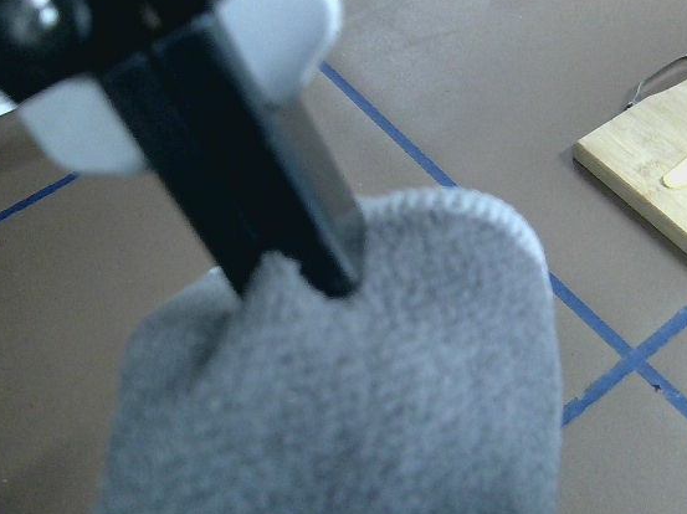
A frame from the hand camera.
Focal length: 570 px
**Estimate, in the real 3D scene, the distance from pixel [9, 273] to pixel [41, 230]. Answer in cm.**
4.4

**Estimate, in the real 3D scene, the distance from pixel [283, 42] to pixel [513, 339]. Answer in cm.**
5.9

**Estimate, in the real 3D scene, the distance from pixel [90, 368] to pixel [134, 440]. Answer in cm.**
35.4

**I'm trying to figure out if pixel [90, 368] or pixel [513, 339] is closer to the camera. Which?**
pixel [513, 339]

